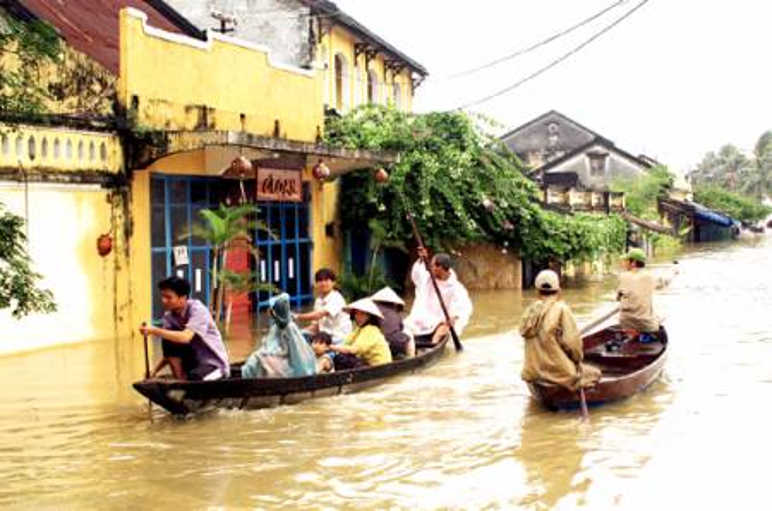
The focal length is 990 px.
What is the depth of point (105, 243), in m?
14.859
